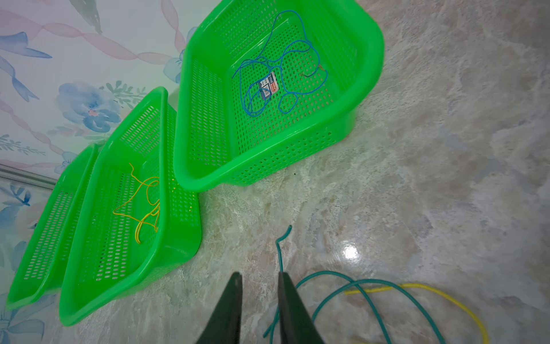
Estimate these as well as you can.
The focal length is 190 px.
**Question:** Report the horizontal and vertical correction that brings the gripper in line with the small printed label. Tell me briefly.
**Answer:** Correction is 0.007 m to the right and 0.064 m up.

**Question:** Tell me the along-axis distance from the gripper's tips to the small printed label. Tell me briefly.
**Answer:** 0.339 m in the pointing direction.

